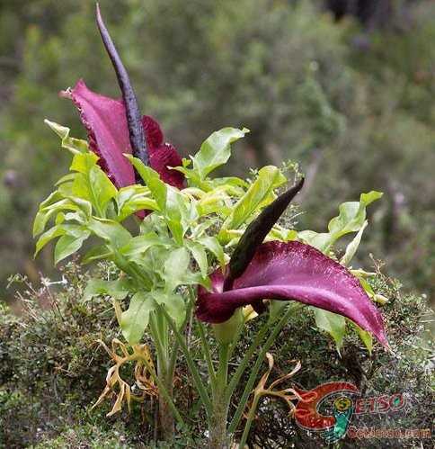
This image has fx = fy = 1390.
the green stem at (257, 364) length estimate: 0.24m
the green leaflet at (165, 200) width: 0.04m
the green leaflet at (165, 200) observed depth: 2.27m
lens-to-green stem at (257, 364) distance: 2.38m
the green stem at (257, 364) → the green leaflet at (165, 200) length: 0.34m
